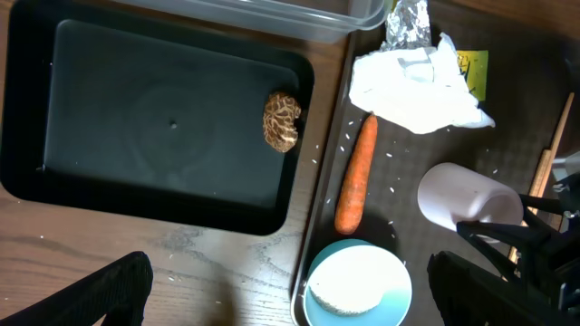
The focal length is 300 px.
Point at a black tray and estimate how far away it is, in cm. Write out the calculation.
Position in the image: (138, 91)
Endpoints: (137, 216), (166, 21)
Apparent size = sqrt((166 - 137)**2 + (216 - 21)**2) = 197 px
Real size ~ 19.9 cm
Distance from the camera = focal length * real size / apparent size = 300 * 19.9 / 197 = 30.3 cm
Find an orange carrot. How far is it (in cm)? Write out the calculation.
Position in the image: (353, 193)
Endpoints: (344, 234), (369, 116)
Apparent size = sqrt((369 - 344)**2 + (234 - 116)**2) = 121 px
Real size ~ 13.3 cm
Distance from the camera = focal length * real size / apparent size = 300 * 13.3 / 121 = 33.0 cm
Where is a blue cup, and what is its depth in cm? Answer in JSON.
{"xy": [387, 313], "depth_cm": 33.8}
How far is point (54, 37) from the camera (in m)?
0.289
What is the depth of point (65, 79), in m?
0.297
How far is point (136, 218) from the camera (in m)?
0.326
